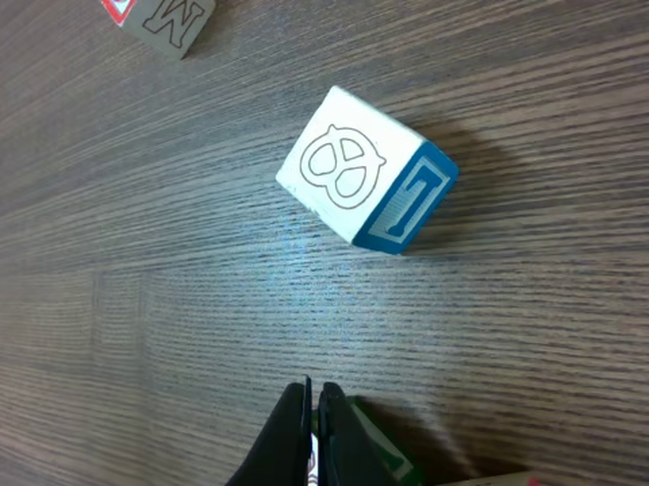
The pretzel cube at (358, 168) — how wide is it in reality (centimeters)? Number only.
2.9
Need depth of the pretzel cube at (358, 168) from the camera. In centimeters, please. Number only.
10.3
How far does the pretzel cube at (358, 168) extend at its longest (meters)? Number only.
0.041
